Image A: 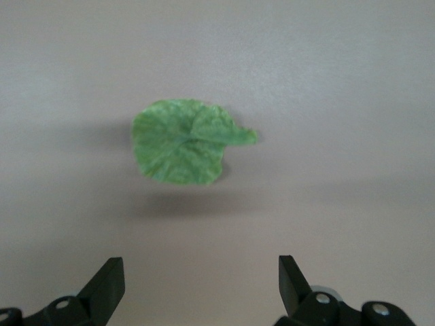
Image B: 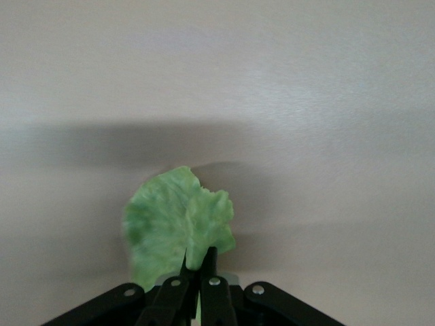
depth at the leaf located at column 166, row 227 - 17.1 centimetres
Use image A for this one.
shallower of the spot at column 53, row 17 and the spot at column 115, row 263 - the spot at column 115, row 263
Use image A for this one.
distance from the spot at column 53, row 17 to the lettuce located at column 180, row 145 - 20.4 centimetres
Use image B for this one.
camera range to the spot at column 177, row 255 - 17.1 centimetres
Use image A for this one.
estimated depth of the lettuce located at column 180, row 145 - 32.5 centimetres
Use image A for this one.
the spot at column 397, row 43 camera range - 29.9 centimetres
